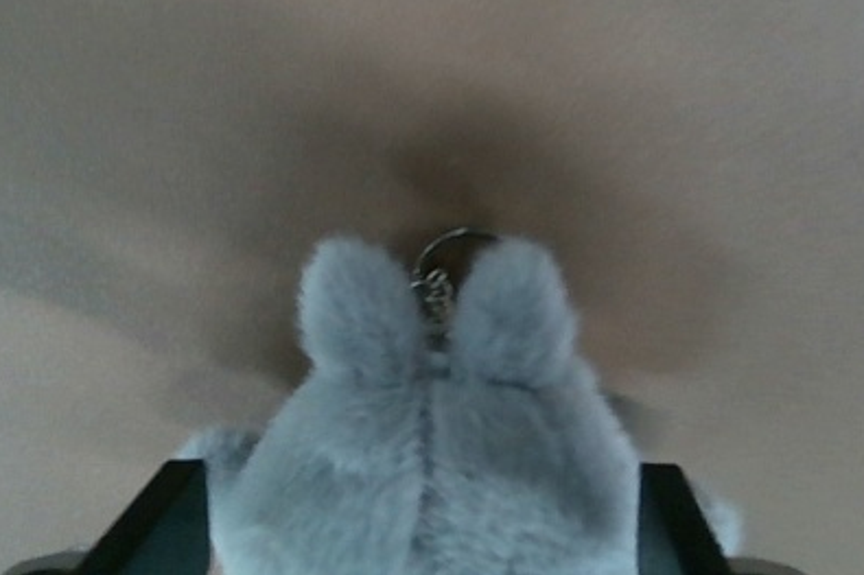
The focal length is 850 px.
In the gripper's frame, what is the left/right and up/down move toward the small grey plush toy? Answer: 0.2 centimeters to the right, 1.0 centimeters up
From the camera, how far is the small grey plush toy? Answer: around 14.4 centimeters
